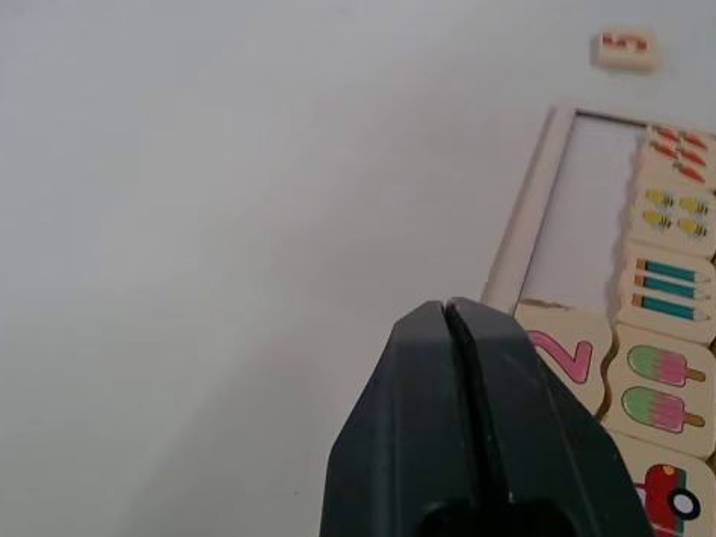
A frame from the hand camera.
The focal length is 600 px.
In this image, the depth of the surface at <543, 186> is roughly 21.4 cm.
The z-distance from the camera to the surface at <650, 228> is 19.2 cm.
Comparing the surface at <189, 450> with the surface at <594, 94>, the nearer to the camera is the surface at <189, 450>.
